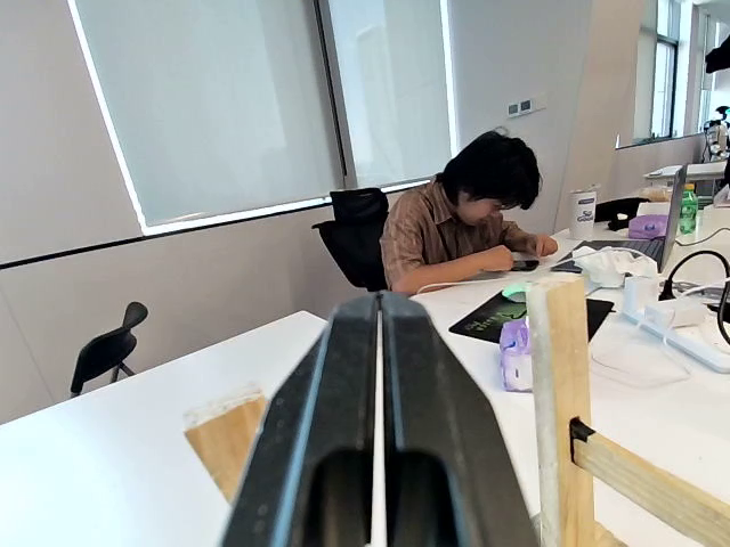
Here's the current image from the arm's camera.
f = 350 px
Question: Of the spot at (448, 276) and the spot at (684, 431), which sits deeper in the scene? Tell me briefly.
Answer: The spot at (448, 276) lies farther out.

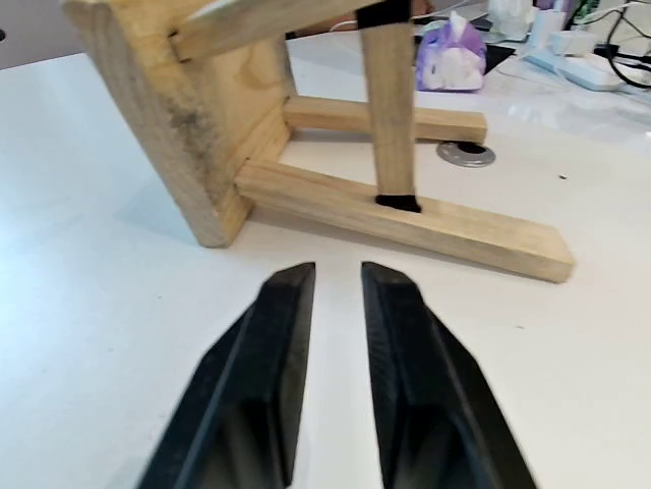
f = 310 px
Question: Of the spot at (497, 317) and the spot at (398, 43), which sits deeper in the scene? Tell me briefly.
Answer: The spot at (497, 317) lies farther out.

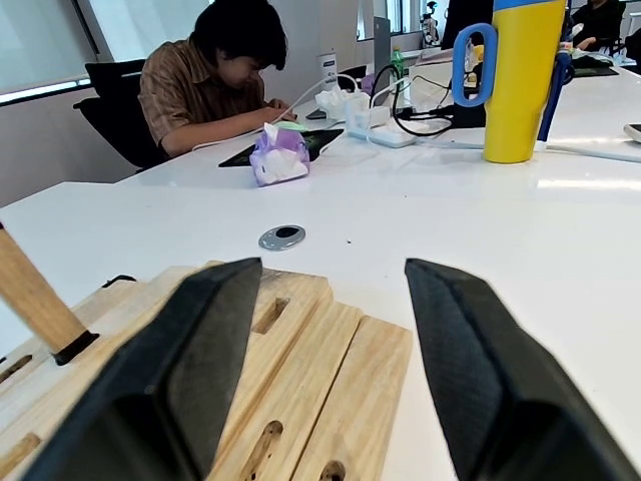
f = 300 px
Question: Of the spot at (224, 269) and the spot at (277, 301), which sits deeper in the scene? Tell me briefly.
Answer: The spot at (277, 301) lies farther out.

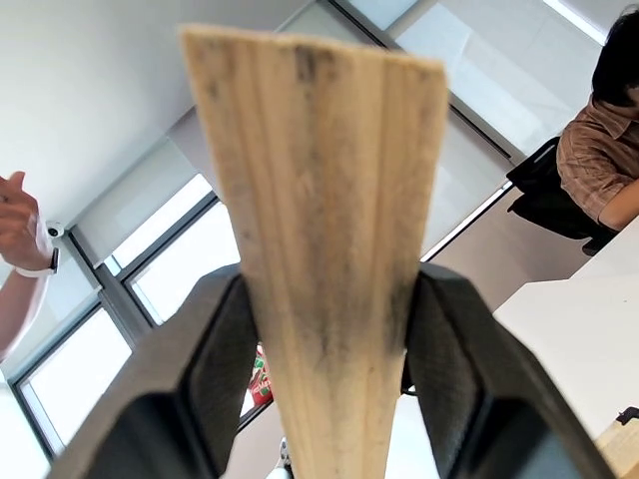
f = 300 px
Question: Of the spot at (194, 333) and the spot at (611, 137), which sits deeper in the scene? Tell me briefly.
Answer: The spot at (611, 137) lies farther out.

